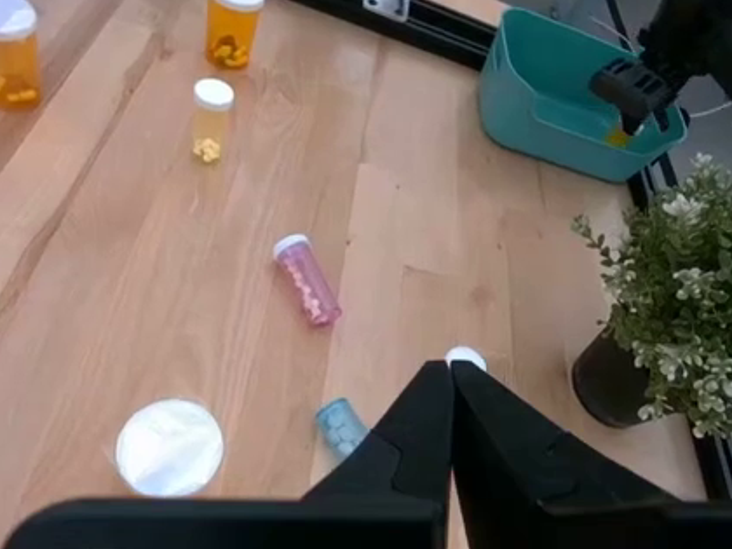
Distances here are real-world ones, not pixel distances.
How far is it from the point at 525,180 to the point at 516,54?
15.6 centimetres

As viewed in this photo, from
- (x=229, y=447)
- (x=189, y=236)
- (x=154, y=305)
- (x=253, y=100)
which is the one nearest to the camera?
(x=229, y=447)

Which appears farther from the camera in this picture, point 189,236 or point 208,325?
point 189,236

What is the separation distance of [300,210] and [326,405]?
0.17m

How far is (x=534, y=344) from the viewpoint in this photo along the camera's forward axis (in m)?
0.44

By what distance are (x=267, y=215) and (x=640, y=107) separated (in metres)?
0.31

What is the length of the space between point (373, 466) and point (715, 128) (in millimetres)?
3275

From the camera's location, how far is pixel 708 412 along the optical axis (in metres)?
0.28

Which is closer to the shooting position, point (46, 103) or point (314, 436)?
point (314, 436)

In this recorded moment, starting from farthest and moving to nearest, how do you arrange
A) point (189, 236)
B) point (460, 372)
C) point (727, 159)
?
point (727, 159), point (189, 236), point (460, 372)

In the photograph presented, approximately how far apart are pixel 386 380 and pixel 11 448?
0.21 meters

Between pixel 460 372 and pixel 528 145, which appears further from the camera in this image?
pixel 528 145

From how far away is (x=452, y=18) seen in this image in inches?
25.29

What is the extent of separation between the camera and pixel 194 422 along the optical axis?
0.852 ft

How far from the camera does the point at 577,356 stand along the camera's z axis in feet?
1.46

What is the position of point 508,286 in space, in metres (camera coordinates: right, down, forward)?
(0.118, 0.010, 0.462)

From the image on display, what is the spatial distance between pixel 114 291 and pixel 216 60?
24.9cm

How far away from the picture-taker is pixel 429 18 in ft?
2.09

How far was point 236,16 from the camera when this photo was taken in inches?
18.41

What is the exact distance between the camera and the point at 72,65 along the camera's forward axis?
0.45 m

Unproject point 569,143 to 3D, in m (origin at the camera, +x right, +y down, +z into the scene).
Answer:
(0.199, -0.128, 0.546)

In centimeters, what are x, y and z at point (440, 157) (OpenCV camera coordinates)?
(7.0, -10.9, 52.9)

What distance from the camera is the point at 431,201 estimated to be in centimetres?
49.3
